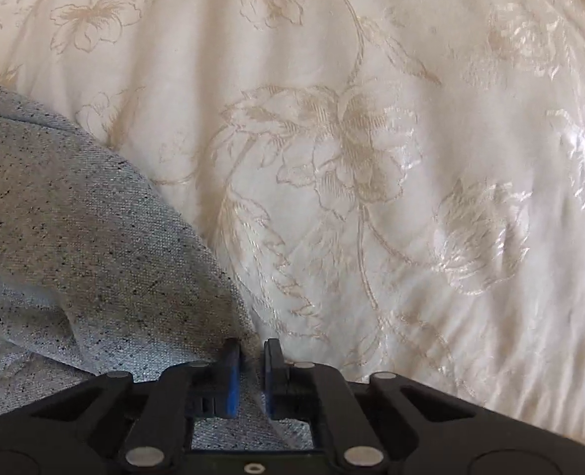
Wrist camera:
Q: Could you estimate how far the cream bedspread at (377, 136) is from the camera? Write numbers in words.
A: Sixteen centimetres.
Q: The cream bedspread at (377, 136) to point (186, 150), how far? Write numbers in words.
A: Nine centimetres.
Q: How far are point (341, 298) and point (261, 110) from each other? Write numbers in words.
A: Nine centimetres.
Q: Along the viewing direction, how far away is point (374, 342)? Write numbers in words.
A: Sixteen centimetres.
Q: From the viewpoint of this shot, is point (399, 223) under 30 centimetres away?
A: Yes.
